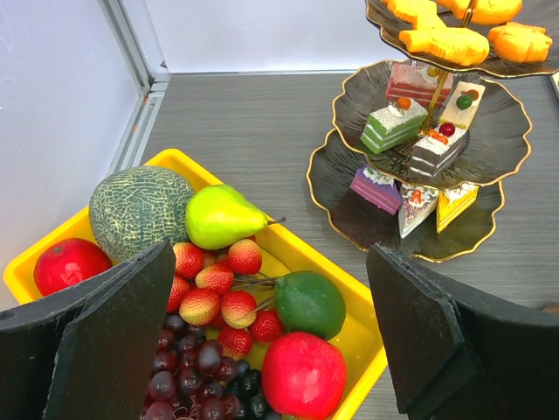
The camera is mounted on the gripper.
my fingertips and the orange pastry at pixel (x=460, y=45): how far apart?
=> approx. 8.2in
